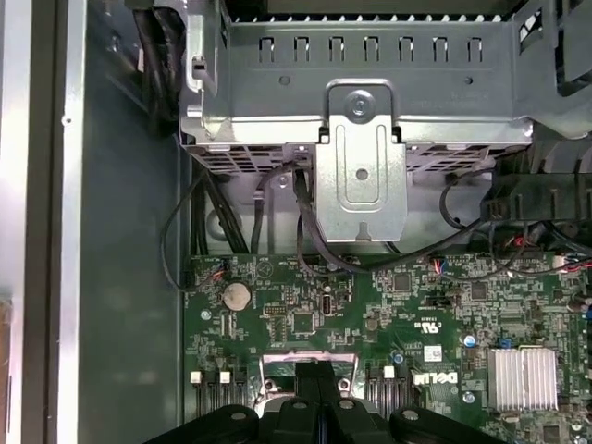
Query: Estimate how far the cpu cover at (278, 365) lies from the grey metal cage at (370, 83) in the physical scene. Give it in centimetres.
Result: 20 centimetres
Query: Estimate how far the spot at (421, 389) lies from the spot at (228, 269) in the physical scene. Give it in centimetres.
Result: 16 centimetres
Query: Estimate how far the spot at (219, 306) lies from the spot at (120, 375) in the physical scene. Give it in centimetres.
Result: 11 centimetres
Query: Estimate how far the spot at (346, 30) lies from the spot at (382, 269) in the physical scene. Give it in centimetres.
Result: 16 centimetres
